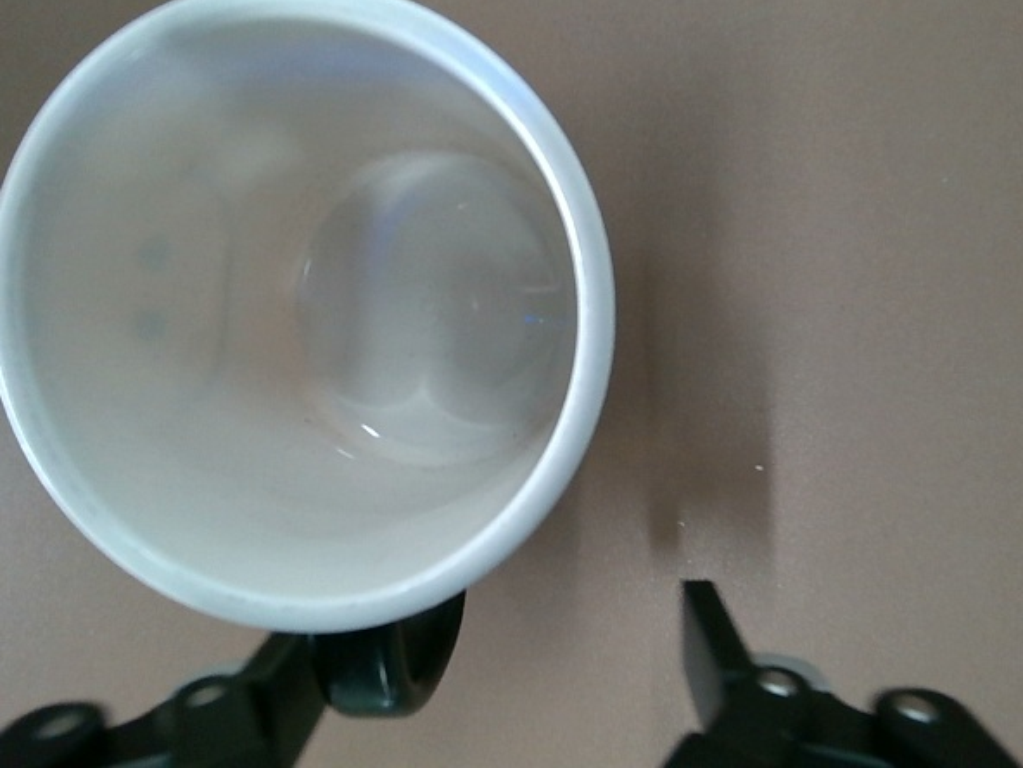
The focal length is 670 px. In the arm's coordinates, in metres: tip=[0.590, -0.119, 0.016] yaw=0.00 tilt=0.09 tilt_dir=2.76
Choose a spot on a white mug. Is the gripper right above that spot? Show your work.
White mug: pixel (308, 284)
Going straight down, the gripper lands at: (524, 564)
Error right in the picture ≈ -0.059 m
Error up in the picture ≈ 0.078 m
Picture right, in the arm's axes = (cos(yaw), sin(yaw)) = (cos(0.00), sin(0.00)) = (1.000, 0.000)
Picture up, in the arm's axes = (-sin(yaw), cos(yaw)) = (0.000, 1.000)
Move = error right * picture right + error up * picture up = -0.059 * (1.000, 0.000) + 0.078 * (0.000, 1.000) = (-0.059, 0.078) m
Target = tip + move = (0.590, -0.119) + (-0.059, 0.078) = (0.531, -0.041) m
Length of the move = sqrt((-0.059)^2 + 0.078^2) = 0.098 m
Lined up (within 0.02 m)? 0.098 >= 0.02, so no
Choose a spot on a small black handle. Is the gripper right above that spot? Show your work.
Small black handle: pixel (377, 672)
Going straight down, the gripper lands at: (524, 564)
Error right in the picture ≈ -0.017 m
Error up in the picture ≈ 0.007 m (as if seen from straight overhead; perspective puts the point's pixel below the landing spot)
Picture right, in the arm's axes = (cos(yaw), sin(yaw)) = (cos(0.00), sin(0.00)) = (1.000, 0.000)
Picture up, in the arm's axes = (-sin(yaw), cos(yaw)) = (0.000, 1.000)
Move = error right * picture right + error up * picture up = -0.017 * (1.000, 0.000) + 0.007 * (0.000, 1.000) = (-0.017, 0.007) m
Target = tip + move = (0.590, -0.119) + (-0.017, 0.007) = (0.573, -0.112) m
Length of the move = sqrt((-0.017)^2 + 0.007^2) = 0.018 m
Lined up (within 0.02 m)? 0.018 < 0.02, so yes
